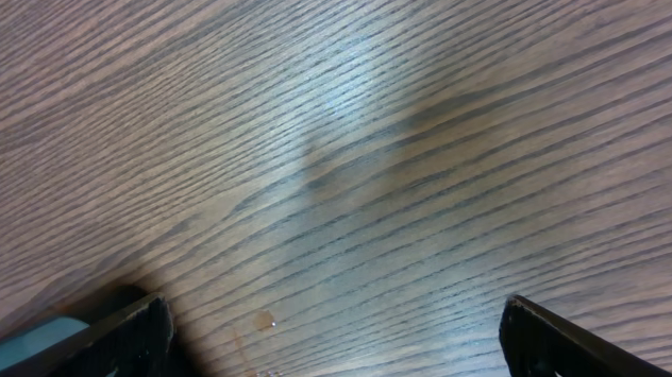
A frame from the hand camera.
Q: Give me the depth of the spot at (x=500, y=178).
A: About 16.8 cm
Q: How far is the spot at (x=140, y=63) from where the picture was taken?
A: About 17.9 cm
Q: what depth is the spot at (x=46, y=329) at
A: About 23.2 cm
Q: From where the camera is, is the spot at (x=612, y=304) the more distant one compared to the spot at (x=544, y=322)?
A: Yes
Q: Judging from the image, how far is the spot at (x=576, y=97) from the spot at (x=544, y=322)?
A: About 12.3 cm
